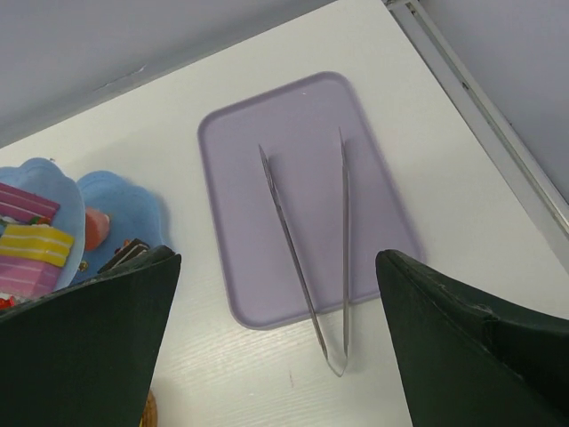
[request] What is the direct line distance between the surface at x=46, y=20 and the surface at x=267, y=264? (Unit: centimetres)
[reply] 44.9cm.
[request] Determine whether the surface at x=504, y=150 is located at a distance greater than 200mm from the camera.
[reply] Yes.
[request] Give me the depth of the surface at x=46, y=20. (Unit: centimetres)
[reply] 47.3cm.
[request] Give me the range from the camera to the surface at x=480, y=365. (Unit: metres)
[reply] 0.073m.
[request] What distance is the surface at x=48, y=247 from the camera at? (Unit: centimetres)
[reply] 32.9cm.
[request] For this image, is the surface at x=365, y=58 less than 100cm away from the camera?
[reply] Yes.
